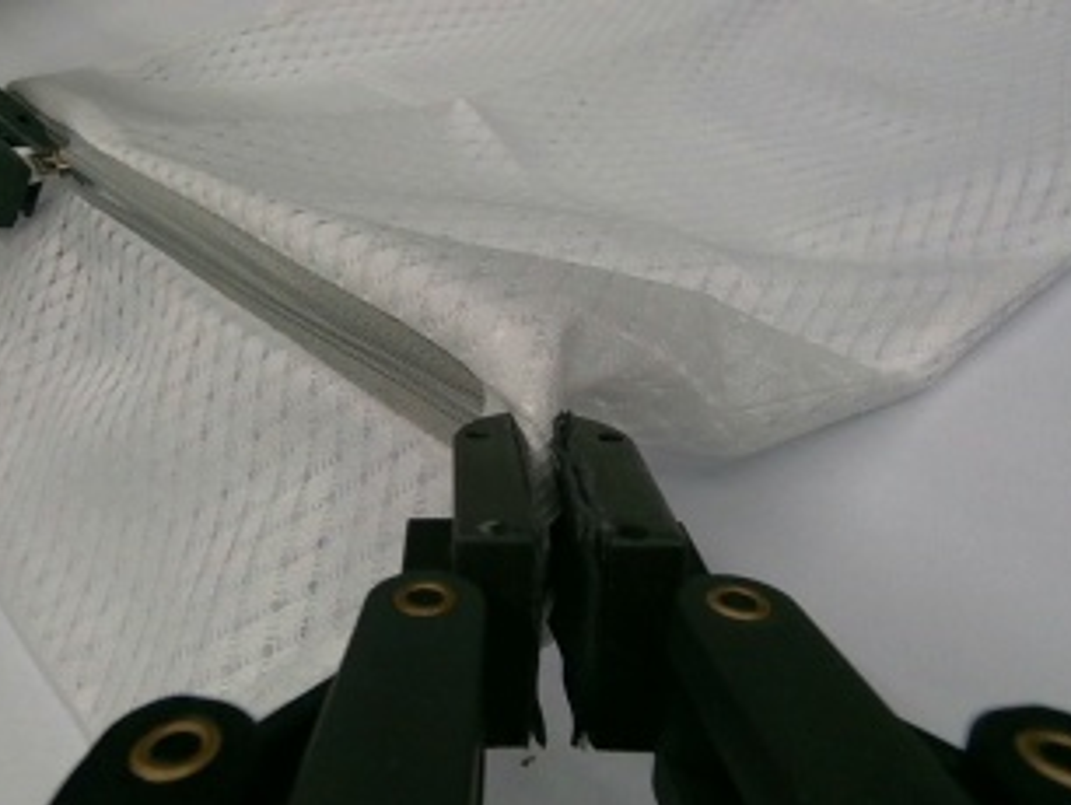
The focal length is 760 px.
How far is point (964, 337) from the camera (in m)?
0.172
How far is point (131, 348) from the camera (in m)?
0.175
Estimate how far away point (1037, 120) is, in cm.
21.9
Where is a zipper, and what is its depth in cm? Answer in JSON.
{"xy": [355, 337], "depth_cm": 15.3}
